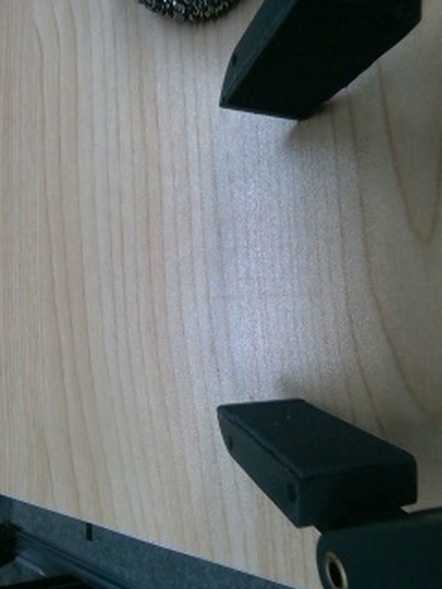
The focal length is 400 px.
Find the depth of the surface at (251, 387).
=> 112 mm
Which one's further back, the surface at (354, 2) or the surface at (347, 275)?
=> the surface at (347, 275)
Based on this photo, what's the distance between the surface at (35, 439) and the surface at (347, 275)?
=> 134 mm
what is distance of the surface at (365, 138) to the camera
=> 97 mm
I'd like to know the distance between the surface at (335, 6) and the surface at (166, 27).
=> 83 mm
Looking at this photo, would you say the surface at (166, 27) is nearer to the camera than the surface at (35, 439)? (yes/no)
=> yes
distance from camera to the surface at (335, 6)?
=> 62 mm
